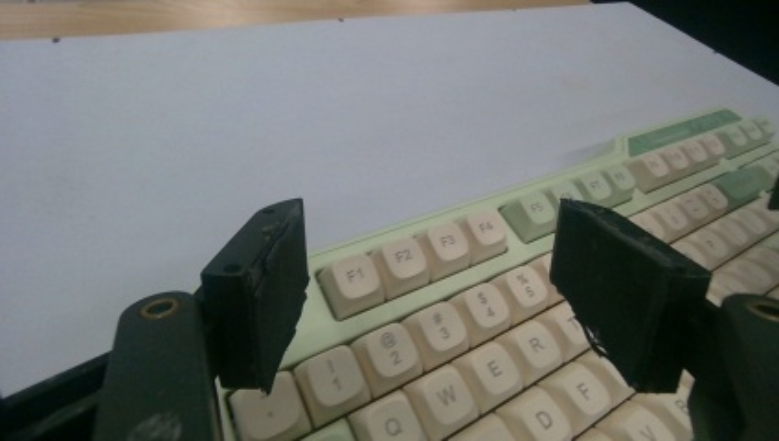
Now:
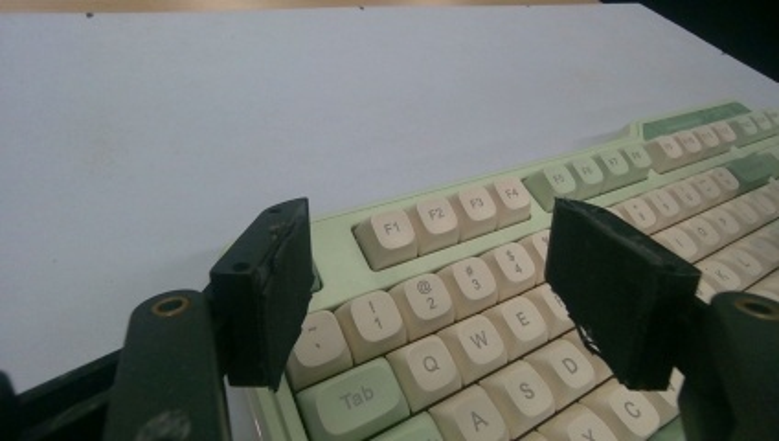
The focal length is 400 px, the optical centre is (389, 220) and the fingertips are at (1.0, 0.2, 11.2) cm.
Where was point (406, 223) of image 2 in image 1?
[371, 268]
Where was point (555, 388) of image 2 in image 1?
out of view
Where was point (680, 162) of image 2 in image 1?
[667, 180]
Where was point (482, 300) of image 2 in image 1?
[450, 350]
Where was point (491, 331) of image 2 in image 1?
[460, 385]
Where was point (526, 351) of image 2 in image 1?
[498, 403]
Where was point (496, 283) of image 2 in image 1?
[467, 330]
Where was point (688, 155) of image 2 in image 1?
[674, 172]
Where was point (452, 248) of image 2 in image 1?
[423, 290]
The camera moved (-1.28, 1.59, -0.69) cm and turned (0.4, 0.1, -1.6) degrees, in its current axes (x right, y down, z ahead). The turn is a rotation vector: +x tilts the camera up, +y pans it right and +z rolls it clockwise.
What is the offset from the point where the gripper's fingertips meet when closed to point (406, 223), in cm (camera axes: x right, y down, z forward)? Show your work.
Same point in image 1: (371, 268)
Lens distortion: small
Corrected for the turn = (371, 268) rotated by (-0.4, -0.1, 1.6) degrees = (369, 270)
Parallax in y = 270 - 223 = 47 px
Pixels from centre = 270 - 220 = 50 px
Depth = (focal length · move down - pixels from centre · move ahead) / parallax = (400 · 1.59 - 50 · (-0.69)) / 47 = (636 - (-34.5)) / 47 = 670.5 / 47 = 14.3 cm
Right of the camera = (x - centre x) · depth / focal length = (406 - 389) · 14.3 / 400 = 0.6 cm
Down from the camera = (y - centre y) · depth / focal length = (223 - 220) · 14.3 / 400 = 0.1 cm
Offset = (right, down, depth) - fingertips = (0.6, 0.1, 14.3) - (1.0, 0.2, 11.2) = (-0.4, -0.1, 3.1) cm
Would closing now pinch that exact spot? no
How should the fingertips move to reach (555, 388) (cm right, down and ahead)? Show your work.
Same point in image 1: out of view, so can't triangulate
Estimated depth ≈ 12.2 cm
Right of the camera = (x - centre x) · depth / focal length = (555 - 389) · 12.2 / 400 = 5.1 cm
Down from the camera = (y - centre y) · depth / focal length = (388 - 220) · 12.2 / 400 = 5.1 cm
Offset = (right, down, depth) - fingertips = (5.1, 5.1, 12.2) - (1.0, 0.2, 11.2) = (4.1, 4.9, 1.0) cm
Would closing now pinch that exact spot? no
